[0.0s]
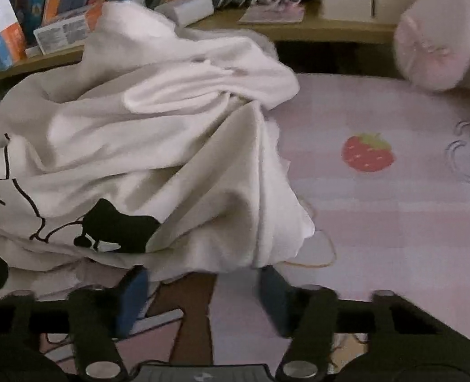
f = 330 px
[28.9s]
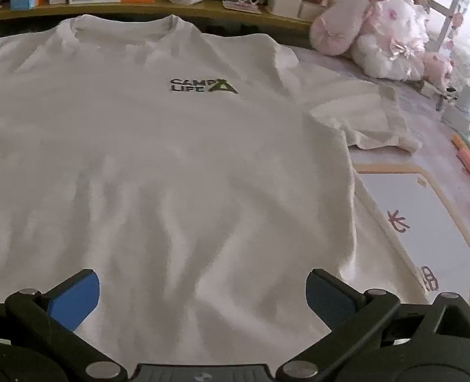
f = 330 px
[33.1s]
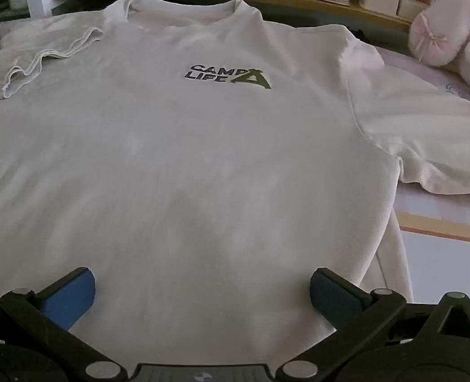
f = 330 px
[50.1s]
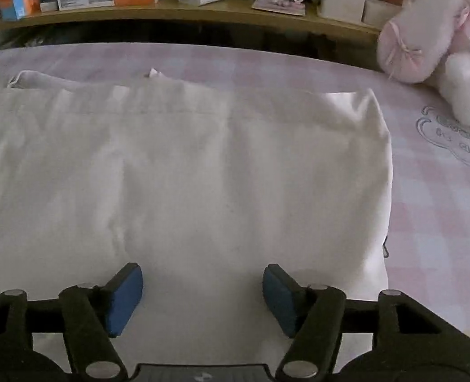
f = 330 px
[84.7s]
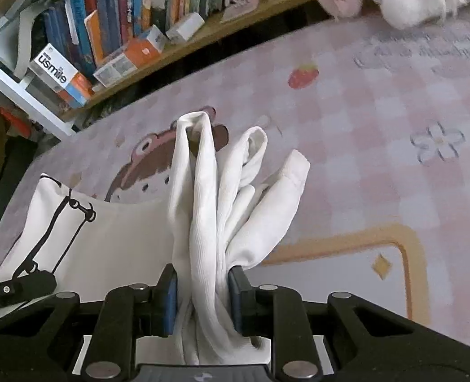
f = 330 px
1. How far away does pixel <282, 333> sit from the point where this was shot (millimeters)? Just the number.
69
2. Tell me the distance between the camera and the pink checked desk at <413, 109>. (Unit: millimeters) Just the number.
249
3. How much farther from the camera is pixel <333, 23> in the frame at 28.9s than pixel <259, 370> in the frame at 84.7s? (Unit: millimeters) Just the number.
456
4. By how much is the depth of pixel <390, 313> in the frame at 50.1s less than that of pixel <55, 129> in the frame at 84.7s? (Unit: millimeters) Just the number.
597
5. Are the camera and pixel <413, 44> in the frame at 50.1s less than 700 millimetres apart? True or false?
true
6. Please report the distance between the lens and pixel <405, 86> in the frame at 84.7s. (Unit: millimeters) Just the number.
266
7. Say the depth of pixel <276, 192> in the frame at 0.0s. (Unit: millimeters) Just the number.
146
